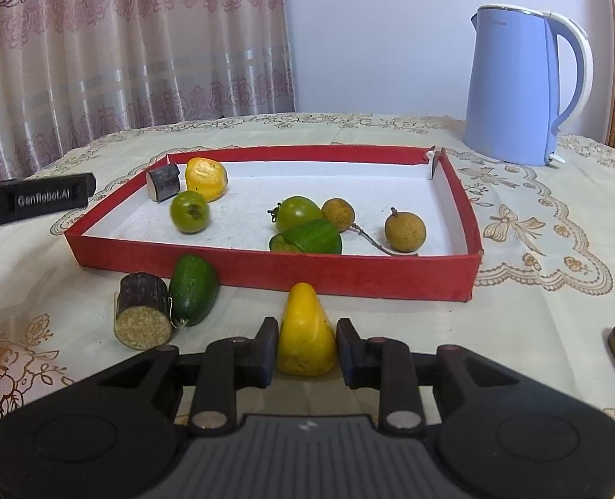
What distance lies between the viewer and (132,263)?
0.218m

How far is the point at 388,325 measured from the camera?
17.6 cm

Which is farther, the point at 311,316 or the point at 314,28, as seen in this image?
the point at 314,28

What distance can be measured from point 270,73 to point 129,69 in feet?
2.020

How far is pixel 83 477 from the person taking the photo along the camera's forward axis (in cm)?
3.4

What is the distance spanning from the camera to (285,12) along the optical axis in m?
1.131

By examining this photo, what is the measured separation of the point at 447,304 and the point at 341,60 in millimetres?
1215

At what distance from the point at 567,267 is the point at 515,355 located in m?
0.113

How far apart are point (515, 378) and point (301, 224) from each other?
0.181 metres

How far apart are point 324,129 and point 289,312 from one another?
0.452 meters

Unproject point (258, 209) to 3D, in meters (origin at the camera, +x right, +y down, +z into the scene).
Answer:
(-0.044, -0.036, 0.295)

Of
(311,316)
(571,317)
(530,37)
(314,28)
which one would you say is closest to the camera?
(311,316)

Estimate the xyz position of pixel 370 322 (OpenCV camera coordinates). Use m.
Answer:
(0.035, 0.041, 0.179)

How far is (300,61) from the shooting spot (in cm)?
123.4

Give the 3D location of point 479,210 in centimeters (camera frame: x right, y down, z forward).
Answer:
(15.9, -3.6, 27.4)

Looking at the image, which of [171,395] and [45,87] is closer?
[171,395]

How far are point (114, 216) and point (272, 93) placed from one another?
1.210 metres

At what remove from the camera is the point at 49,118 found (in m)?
0.674

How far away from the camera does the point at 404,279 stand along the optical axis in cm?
17.9

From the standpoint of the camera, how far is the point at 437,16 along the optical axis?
0.839 m

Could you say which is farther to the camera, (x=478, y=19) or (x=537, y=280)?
(x=478, y=19)

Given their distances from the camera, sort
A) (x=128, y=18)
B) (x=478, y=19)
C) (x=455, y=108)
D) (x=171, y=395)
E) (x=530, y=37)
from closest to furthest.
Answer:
(x=171, y=395), (x=530, y=37), (x=478, y=19), (x=128, y=18), (x=455, y=108)

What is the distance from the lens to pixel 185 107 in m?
1.010
